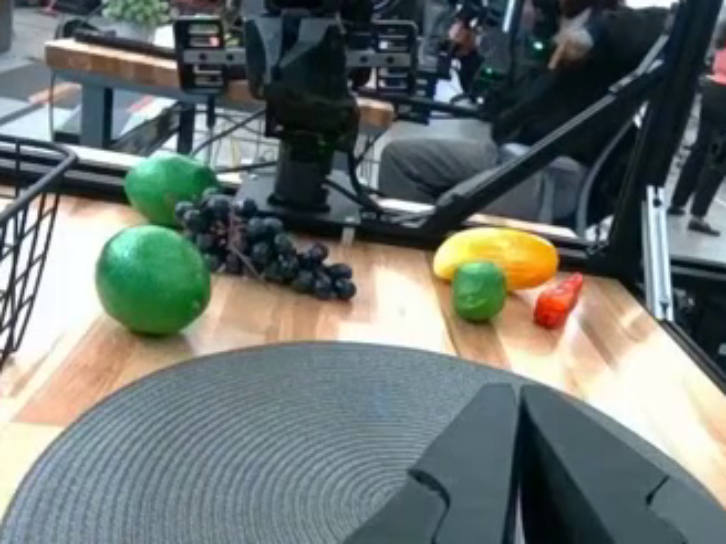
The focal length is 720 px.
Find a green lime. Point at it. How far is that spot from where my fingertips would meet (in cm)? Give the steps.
Where the fingertips would meet: at (529, 420), depth ≈ 11.0 cm
Green lime: at (151, 270), depth ≈ 46.1 cm
Ahead = object depth - fingertip depth = 46.1 - 11.0 = 35.1 cm
Right of the fingertips ≈ -21.1 cm
Down from the fingertips ≈ -3.5 cm
Total distance = √(ahead² + right² + down²) = √(35.1² + (-21.1)² + (-3.5)²) = 41.1 cm
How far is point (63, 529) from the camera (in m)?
0.315
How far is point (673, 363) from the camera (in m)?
0.635
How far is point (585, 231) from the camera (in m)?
0.875
